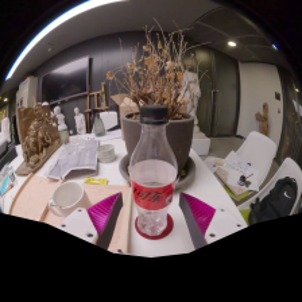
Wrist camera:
Input: Which sits closer to the camera, the white cup located at (66, 198) or point (59, 92), in this frame? Tell me briefly.
Output: The white cup located at (66, 198) is nearer.
Input: I'm trying to figure out how much farther back point (86, 112) is than the white table located at (209, 182). Any idea? Measure in millimeters. Tell me briefly.
Output: 1766 millimeters farther.
Input: How far does the camera sit from the dark round pot located at (181, 139)? Measure in millimeters. Tell me briefly.
Output: Depth: 298 millimeters.
Input: I'm trying to figure out if point (137, 138) or point (193, 70) is closer to the camera. Which? Tell me briefly.
Output: Point (137, 138) is closer.
